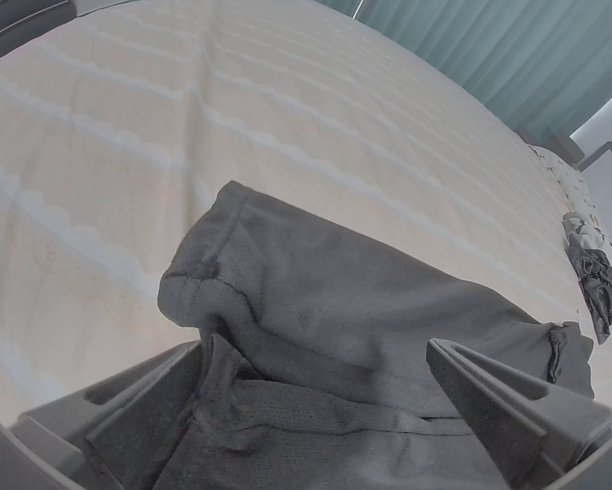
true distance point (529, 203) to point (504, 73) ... 128.6 cm
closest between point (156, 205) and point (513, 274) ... point (156, 205)
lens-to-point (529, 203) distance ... 43.6 cm
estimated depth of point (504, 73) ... 96.6 cm
